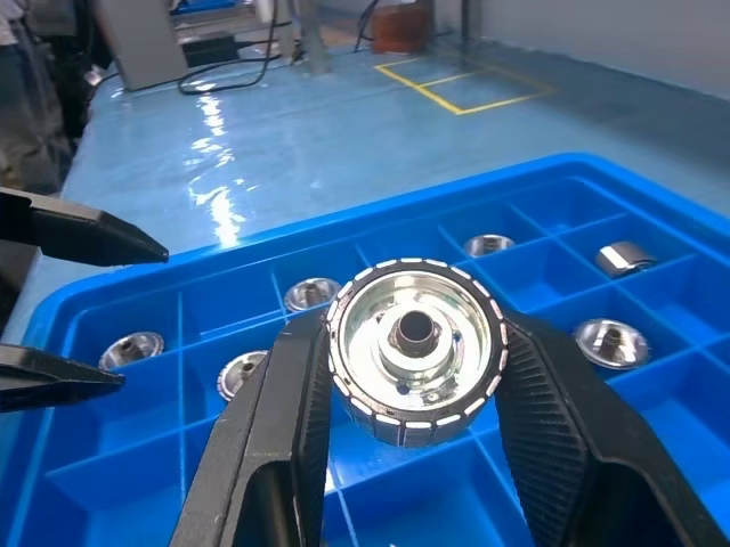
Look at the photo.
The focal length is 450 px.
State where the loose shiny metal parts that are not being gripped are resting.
They are in the compartments of the blue tray.
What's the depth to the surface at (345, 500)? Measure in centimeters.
Roughly 15.7 centimetres from the viewpoint.
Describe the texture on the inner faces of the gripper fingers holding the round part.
Fine parallel ridges
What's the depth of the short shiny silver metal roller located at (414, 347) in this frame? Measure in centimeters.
The camera is 8.3 centimetres from the short shiny silver metal roller located at (414, 347).
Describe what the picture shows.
A black gripper holds a round metal part with a dark ridged rim above a blue divided tray containing several shiny metal parts, with a glossy blue floor behind it.
